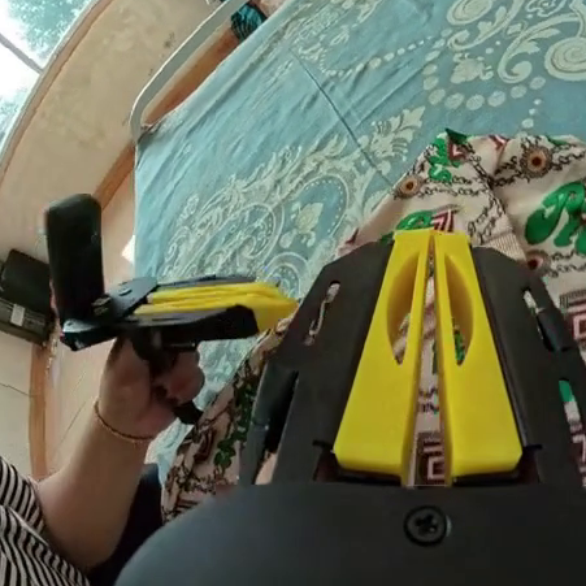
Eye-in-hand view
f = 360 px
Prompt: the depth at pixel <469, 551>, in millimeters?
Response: 42 mm.

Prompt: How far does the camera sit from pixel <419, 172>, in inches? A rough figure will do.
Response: 14 in.

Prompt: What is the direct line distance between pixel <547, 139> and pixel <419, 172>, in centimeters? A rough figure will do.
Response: 14 cm.

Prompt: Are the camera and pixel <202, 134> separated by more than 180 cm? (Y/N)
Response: N.

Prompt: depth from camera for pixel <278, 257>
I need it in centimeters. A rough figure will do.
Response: 48 cm.

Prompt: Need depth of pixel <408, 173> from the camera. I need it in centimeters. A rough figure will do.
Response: 36 cm.

